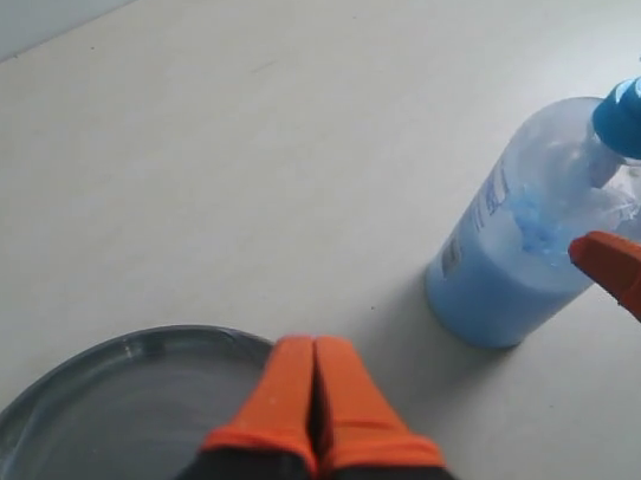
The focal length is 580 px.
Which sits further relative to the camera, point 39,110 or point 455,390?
point 39,110

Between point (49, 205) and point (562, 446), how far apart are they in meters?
0.41

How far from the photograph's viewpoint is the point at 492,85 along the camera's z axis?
0.56 m

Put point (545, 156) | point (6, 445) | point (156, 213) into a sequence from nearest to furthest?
point (545, 156) → point (6, 445) → point (156, 213)

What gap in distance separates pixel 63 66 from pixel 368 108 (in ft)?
0.90

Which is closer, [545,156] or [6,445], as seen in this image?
[545,156]

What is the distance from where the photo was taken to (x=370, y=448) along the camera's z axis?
0.08 meters

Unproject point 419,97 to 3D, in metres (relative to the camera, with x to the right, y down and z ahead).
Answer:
(0.092, -0.134, 0.545)

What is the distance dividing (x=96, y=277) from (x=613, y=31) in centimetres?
57.2

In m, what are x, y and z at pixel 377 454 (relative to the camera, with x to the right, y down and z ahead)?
(0.007, 0.028, 0.077)

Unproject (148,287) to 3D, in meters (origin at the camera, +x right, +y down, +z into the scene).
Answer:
(-0.124, 0.034, 0.420)

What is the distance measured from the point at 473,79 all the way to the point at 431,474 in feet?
1.78

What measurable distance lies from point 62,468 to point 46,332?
0.09 m

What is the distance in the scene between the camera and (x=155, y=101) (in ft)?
1.66

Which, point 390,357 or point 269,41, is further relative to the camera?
point 269,41

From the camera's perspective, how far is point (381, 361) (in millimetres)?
411

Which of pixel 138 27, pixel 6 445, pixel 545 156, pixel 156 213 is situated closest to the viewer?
pixel 545 156

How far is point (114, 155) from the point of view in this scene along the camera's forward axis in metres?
0.47

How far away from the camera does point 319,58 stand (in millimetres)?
556

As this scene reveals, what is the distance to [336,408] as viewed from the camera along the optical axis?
0.09 m

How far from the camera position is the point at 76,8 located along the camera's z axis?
1.691 feet

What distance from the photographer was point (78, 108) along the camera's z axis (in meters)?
0.49

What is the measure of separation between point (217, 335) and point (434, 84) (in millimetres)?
321
